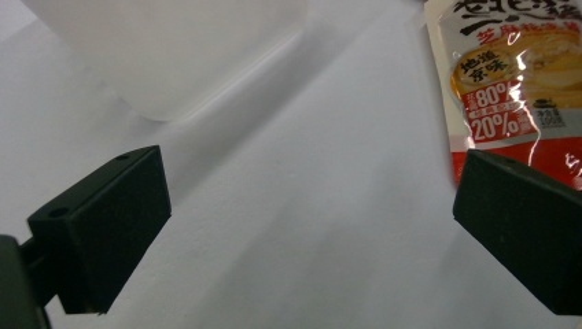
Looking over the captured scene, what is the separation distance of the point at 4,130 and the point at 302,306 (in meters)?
0.225

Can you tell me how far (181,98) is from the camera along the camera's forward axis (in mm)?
167

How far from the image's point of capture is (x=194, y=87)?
0.166 m

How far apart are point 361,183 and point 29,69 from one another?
26.1cm

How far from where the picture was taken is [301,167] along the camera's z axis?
0.503 feet

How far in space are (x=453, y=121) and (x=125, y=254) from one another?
0.487ft

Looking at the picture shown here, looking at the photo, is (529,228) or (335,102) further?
(335,102)

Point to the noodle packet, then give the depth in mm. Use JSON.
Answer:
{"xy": [515, 89], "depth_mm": 138}

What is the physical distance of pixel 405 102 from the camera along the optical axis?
0.164 meters

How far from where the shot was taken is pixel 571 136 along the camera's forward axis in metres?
0.122

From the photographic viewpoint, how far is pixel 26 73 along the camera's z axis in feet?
0.735

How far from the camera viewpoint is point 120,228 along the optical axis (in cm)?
7.0

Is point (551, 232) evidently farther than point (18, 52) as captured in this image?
No

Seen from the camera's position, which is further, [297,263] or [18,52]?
[18,52]

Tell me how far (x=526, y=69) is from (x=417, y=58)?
5.5 cm

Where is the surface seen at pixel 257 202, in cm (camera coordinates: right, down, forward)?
(-1.7, 1.9, 14.8)

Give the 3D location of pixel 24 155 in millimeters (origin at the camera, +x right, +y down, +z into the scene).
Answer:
(-167, -6, 185)

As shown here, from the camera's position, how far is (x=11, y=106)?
208mm
